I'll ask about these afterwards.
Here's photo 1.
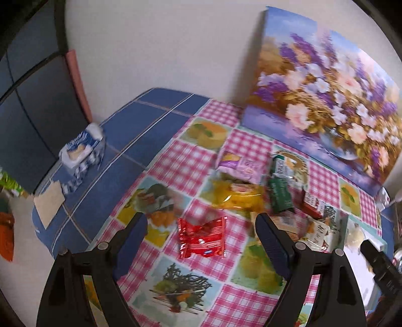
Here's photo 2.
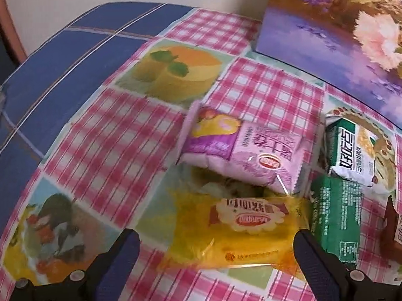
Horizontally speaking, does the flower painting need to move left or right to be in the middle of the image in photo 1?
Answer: left
